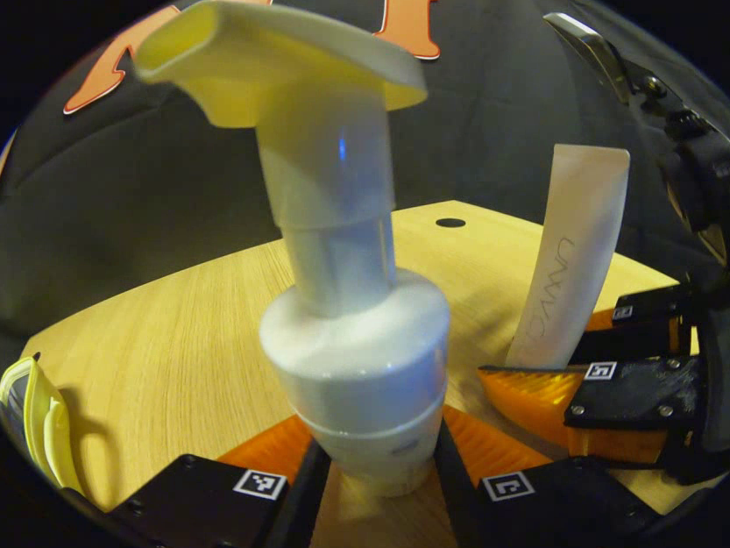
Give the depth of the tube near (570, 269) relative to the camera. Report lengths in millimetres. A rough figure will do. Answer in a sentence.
Along the camera's viewing axis, the tube near (570, 269) is 118 millimeters out.
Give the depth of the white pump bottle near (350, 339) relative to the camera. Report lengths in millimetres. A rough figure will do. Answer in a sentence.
Along the camera's viewing axis, the white pump bottle near (350, 339) is 66 millimeters out.
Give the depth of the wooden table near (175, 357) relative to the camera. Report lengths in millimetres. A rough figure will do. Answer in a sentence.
Along the camera's viewing axis, the wooden table near (175, 357) is 240 millimeters out.
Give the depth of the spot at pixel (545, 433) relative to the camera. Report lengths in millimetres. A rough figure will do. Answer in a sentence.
Along the camera's viewing axis, the spot at pixel (545, 433) is 99 millimeters out.
